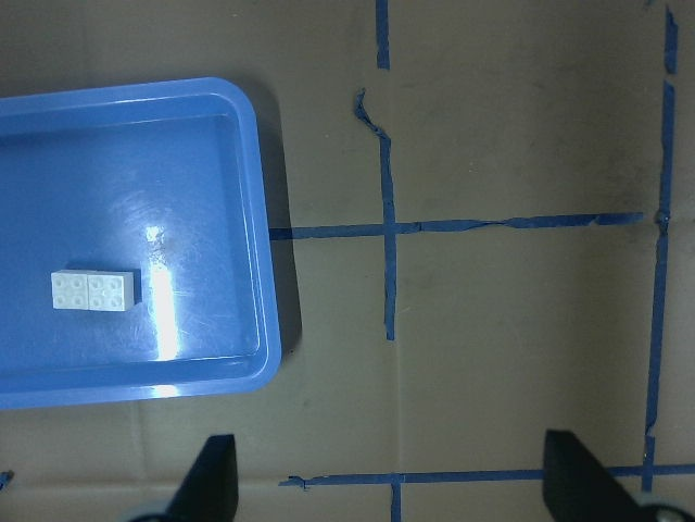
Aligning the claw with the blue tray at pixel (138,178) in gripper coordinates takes 0.20 metres left and 0.10 metres up.
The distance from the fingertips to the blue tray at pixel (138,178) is 0.37 metres.
